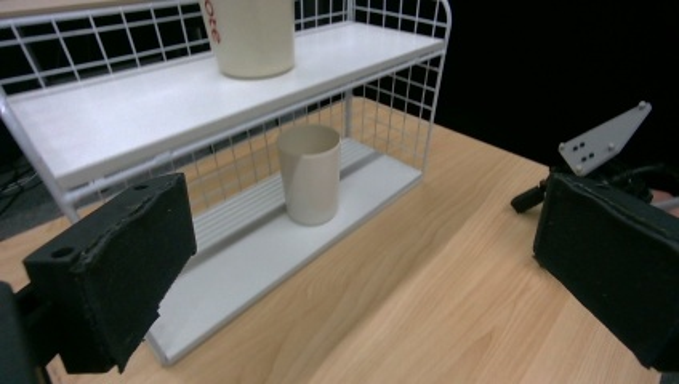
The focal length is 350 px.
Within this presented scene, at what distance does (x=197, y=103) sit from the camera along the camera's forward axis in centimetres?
26.1

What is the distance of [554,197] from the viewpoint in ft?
0.269

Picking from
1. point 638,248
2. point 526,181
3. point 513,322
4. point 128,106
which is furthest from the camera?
point 526,181

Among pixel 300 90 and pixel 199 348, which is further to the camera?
pixel 199 348

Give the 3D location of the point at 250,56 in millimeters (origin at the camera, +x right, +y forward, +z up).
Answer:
(-73, 282, 110)

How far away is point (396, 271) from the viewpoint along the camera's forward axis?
390mm

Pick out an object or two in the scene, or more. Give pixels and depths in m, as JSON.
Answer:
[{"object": "rack", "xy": [241, 160], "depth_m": 0.561}, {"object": "beige cup", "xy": [309, 173], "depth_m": 0.368}]

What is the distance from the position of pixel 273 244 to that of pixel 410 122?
401 millimetres

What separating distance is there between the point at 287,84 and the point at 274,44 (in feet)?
0.109

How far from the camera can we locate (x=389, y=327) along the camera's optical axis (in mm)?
335

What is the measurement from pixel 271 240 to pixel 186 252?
319mm

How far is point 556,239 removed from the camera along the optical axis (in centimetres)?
8.2

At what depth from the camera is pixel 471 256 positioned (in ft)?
1.341

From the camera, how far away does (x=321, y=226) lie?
42.1cm

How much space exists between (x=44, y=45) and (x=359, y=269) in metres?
2.037

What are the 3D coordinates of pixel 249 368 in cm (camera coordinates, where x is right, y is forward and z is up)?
(-7.9, 30.3, -15.5)

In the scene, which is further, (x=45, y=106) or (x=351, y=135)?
(x=351, y=135)

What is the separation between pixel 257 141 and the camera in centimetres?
61.1
